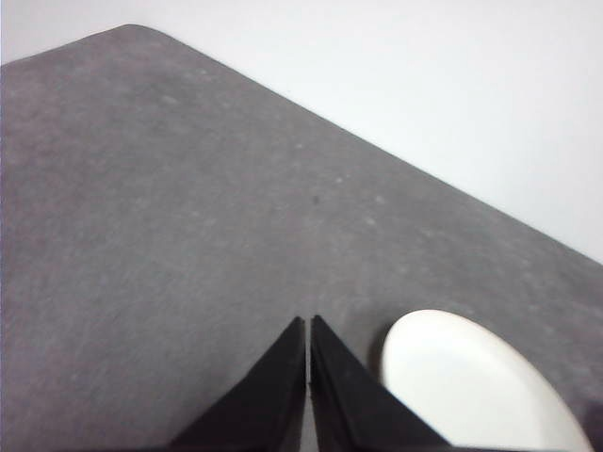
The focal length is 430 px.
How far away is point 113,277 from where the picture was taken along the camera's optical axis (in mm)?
292

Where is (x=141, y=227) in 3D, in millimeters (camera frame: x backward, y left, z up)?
(-339, 132, -1)

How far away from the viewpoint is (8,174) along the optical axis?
0.32 metres

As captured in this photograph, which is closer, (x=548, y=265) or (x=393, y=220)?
(x=393, y=220)

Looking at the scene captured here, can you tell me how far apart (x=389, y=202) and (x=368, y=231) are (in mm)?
106

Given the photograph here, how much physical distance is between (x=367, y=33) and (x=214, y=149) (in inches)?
12.54

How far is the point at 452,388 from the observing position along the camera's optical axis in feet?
1.20

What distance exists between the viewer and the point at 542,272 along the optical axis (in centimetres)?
66.9

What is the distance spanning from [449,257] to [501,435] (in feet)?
0.81

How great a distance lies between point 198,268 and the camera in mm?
334

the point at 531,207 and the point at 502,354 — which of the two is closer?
the point at 502,354

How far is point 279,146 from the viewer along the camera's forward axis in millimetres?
569

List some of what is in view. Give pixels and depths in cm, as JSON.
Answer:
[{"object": "white plate", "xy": [471, 385], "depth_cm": 37.9}]

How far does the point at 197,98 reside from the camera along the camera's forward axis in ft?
1.84

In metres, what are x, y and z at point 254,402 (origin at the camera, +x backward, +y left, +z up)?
(-0.079, 0.010, -0.032)

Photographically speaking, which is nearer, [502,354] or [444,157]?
[502,354]

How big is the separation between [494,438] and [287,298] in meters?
0.20

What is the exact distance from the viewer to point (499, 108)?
679 mm
